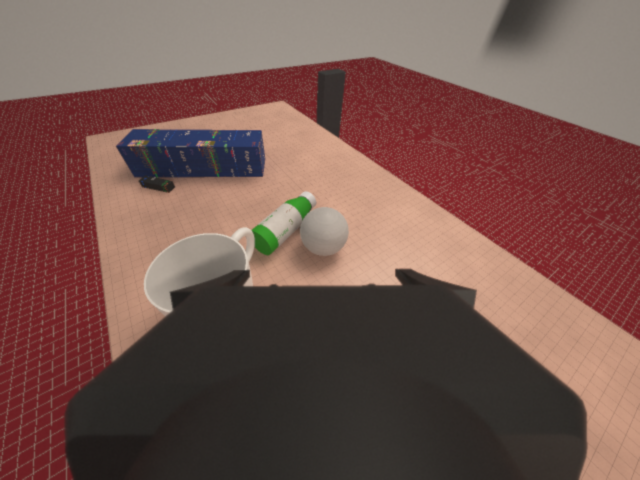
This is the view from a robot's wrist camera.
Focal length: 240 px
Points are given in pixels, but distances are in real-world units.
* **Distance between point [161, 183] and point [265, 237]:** 24.8 cm
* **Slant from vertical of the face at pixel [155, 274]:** 1°
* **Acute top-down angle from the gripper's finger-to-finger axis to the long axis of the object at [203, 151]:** 5°
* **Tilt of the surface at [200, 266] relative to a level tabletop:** 85°
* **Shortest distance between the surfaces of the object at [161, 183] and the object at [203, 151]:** 1.4 cm
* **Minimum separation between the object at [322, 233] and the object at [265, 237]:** 1.2 cm
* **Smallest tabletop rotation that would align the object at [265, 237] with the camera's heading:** 30°
